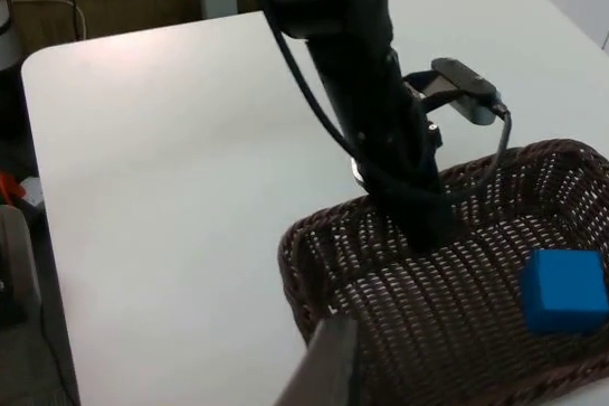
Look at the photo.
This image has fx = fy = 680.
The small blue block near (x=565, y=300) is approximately 71 mm in width.
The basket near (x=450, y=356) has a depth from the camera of 567 mm.
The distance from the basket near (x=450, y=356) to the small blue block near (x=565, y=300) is 104 mm.
